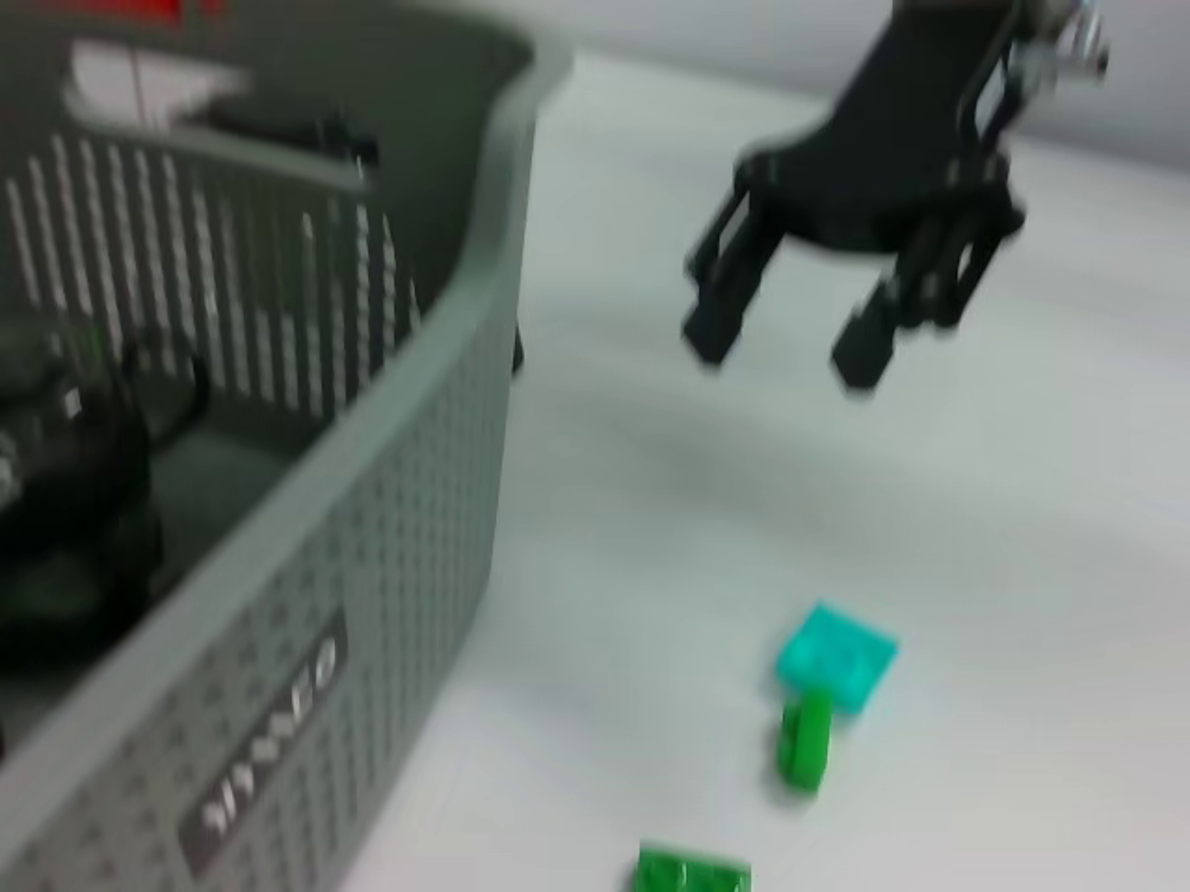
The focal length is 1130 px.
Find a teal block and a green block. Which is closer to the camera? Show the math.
Teal block: pixel (841, 658), depth ≈ 37.8 cm
Green block: pixel (804, 747), depth ≈ 34.1 cm
Comparison: 34.1 < 37.8
Answer: green block
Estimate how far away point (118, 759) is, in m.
0.170
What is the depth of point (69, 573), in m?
0.331
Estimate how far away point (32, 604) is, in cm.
32.9
